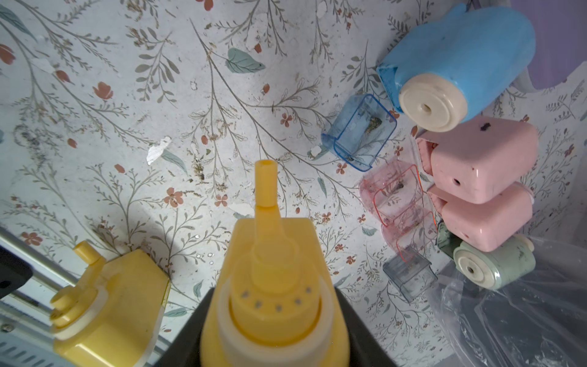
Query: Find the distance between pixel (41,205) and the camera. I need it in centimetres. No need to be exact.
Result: around 18 cm
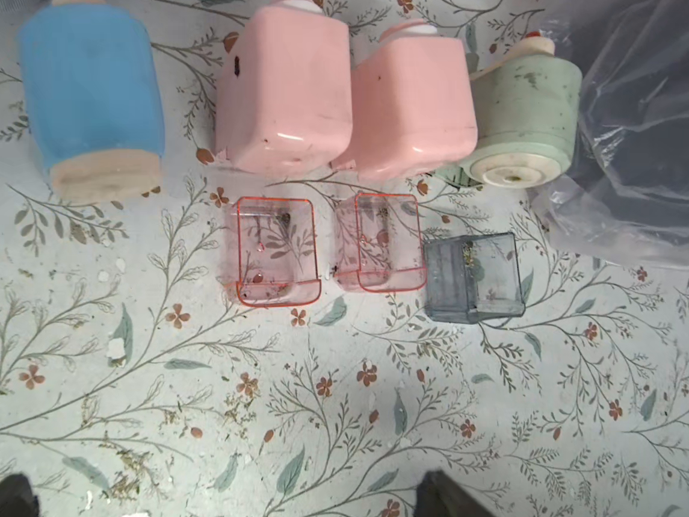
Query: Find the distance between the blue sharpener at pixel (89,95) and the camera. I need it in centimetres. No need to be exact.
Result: around 14 cm
